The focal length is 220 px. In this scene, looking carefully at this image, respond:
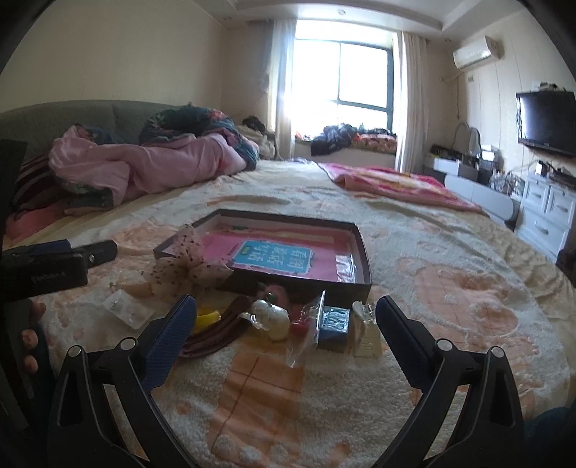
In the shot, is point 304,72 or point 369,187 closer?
point 369,187

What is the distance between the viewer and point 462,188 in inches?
63.99

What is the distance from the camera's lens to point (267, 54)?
2.263 m

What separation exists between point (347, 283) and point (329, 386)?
11.9 cm

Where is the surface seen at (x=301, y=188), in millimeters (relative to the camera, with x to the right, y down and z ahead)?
(61, -186, 845)

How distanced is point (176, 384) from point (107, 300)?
0.137 meters

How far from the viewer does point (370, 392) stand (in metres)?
0.142

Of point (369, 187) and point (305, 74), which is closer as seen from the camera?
point (369, 187)

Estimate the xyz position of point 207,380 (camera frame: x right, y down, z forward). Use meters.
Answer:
(-0.067, 0.123, 0.151)

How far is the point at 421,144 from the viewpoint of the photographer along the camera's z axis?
2.361m

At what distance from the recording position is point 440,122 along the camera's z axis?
2.194 meters

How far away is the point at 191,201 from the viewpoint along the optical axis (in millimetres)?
664

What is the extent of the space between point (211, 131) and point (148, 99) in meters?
1.037

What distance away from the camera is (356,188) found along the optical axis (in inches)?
32.87

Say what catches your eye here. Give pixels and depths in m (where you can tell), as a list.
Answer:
- shallow dark box (360, 259)
- bed (432, 274): 0.320 m
- pink sheet (274, 252): 0.370 m

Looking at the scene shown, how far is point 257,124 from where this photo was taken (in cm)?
262.3

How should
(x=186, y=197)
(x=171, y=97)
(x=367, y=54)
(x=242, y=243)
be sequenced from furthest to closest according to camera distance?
(x=367, y=54)
(x=171, y=97)
(x=186, y=197)
(x=242, y=243)

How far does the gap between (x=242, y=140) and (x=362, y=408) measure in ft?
4.746
